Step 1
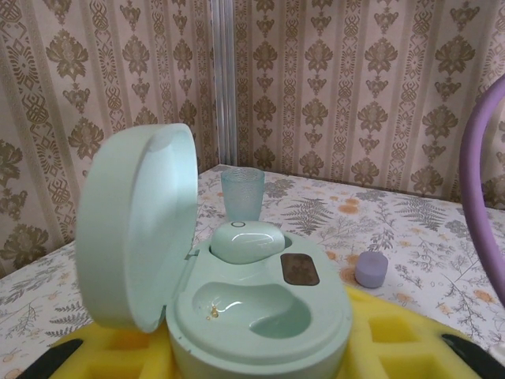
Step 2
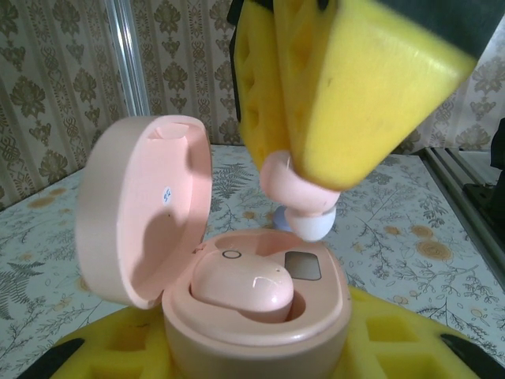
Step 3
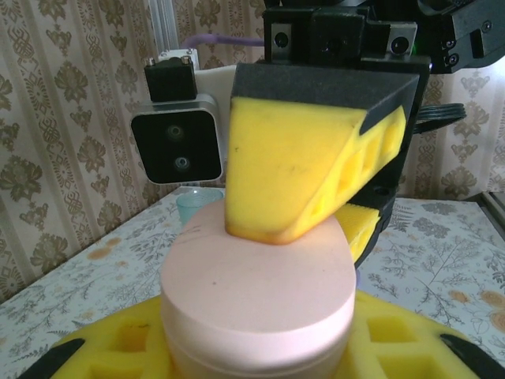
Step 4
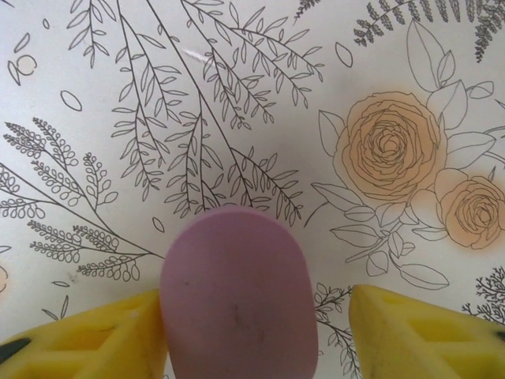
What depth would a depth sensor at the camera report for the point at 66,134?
0.096 metres
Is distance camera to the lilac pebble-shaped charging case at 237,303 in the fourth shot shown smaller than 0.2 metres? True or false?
true
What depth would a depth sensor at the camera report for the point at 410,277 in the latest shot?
0.112 metres
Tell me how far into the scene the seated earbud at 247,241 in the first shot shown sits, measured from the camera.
0.081 metres
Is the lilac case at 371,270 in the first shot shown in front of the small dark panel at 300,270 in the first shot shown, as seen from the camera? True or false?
false
